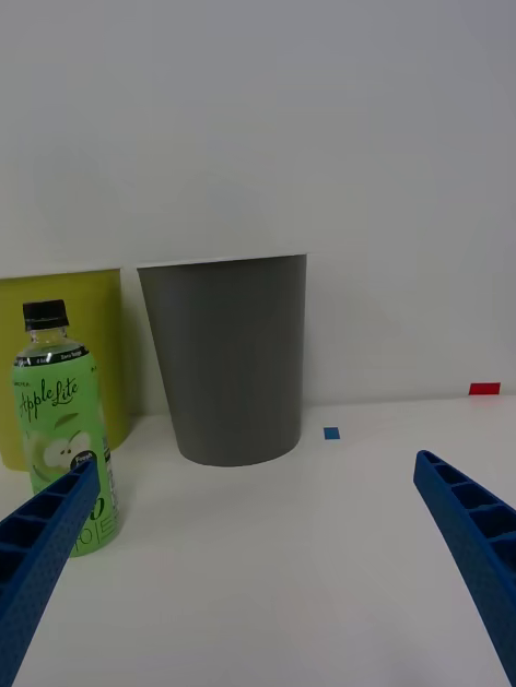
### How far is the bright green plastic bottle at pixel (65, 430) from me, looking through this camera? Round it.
~33 cm

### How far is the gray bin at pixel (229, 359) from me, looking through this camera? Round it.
~45 cm

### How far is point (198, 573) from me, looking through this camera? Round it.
~32 cm

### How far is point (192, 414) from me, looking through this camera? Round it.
~48 cm

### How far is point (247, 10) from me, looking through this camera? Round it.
~53 cm

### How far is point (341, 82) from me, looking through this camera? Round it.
~55 cm

